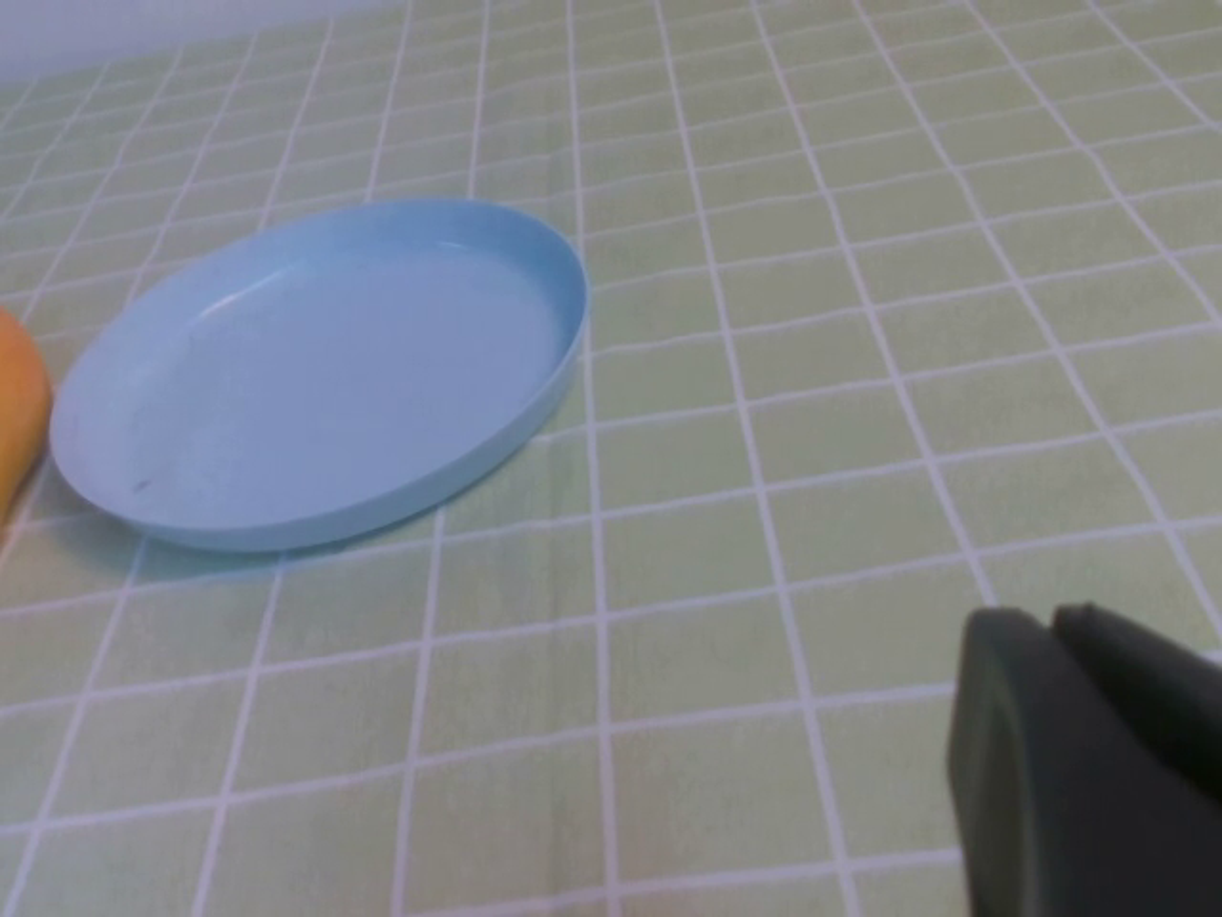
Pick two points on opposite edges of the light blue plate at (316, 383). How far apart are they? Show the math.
True size ≈ 17.9 cm
Edge pixels: (60, 466), (585, 291)
Size in the image = √((585 − 60)² + (466 − 291)²) = 553 px
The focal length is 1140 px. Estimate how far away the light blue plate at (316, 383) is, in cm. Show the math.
Distance from the camera = focal length × true size / size in the image = 1140 × 17.9 / 553 = 36.9 cm
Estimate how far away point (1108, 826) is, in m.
0.075
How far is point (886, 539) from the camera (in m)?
0.311
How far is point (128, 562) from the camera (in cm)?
34.3
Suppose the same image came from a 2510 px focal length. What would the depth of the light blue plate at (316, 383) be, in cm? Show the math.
Distance from the camera = focal length × true size / size in the image = 2510 × 17.9 / 553 = 81.2 cm
